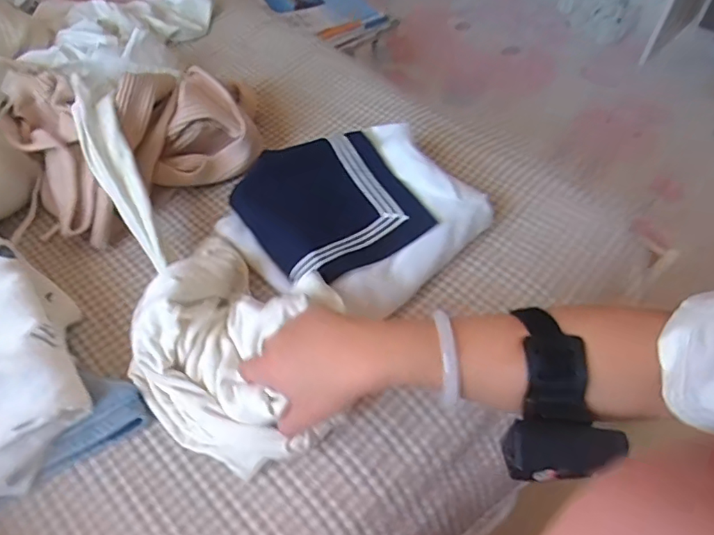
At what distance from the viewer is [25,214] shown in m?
0.599

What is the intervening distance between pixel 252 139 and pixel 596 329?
0.435 meters

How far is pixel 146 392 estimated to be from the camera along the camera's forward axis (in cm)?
44.6

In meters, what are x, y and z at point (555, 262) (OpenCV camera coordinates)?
(0.205, -0.005, 0.543)

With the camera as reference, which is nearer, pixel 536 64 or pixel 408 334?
pixel 408 334

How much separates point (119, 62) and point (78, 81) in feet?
0.334

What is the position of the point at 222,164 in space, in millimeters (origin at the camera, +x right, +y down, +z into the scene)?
(-161, -124, 616)

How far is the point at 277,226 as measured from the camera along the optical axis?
55.3 cm

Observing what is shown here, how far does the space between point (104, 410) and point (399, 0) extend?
1.599m

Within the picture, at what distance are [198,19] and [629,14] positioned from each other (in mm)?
1087

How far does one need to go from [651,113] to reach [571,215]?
2.889 feet

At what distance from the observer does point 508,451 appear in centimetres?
33.0

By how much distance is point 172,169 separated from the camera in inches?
23.13

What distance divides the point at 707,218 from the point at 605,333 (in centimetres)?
97.4

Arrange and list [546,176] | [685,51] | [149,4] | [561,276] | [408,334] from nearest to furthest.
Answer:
[408,334]
[561,276]
[546,176]
[149,4]
[685,51]

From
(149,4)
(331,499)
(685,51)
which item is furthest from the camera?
(685,51)

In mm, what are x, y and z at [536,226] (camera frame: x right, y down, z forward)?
(195, -45, 569)

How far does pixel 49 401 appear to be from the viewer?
1.319ft

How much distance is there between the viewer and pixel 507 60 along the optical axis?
1340 millimetres

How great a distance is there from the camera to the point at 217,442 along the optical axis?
1.341ft

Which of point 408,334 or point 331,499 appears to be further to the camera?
point 331,499

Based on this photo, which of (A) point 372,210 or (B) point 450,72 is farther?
(B) point 450,72

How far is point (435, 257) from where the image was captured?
0.541m
